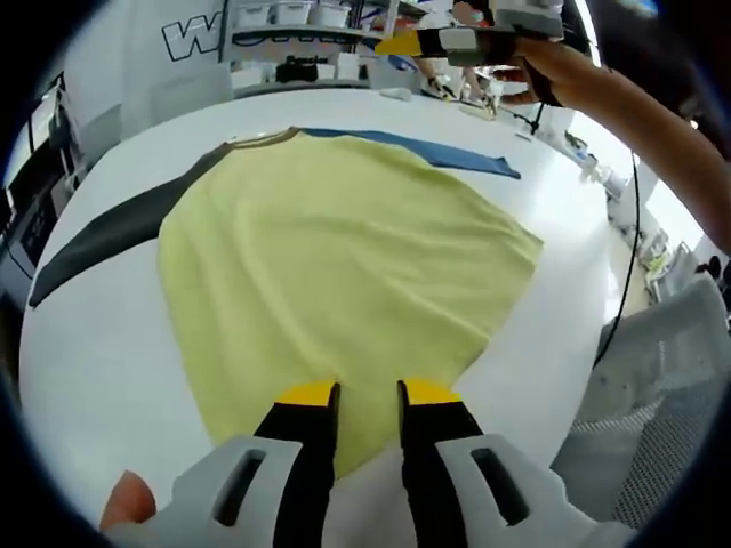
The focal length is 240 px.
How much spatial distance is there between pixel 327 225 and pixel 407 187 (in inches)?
4.66

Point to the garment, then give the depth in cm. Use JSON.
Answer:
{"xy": [343, 263], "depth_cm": 17.9}

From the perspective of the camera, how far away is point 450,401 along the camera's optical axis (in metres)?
0.083

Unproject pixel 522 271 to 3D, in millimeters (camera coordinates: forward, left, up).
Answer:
(208, -150, 2)

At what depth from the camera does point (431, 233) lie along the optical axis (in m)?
0.219

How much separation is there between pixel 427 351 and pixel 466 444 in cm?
8.8

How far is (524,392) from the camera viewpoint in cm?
12.9

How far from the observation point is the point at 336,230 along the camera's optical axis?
20.0 cm

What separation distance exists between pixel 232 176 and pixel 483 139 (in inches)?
25.93

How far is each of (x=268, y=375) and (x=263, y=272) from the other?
2.92 inches

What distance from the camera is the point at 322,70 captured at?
5.205 ft

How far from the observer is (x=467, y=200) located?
26.5 centimetres

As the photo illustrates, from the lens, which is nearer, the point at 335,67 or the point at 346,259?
the point at 346,259

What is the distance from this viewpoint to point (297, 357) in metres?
0.128

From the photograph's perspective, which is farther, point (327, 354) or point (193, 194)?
point (193, 194)

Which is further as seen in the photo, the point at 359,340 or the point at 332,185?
the point at 332,185

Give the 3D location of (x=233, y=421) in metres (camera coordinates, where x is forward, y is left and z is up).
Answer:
(0.096, 0.073, -0.079)

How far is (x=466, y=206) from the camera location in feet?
0.854

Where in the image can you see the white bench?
(93,343)
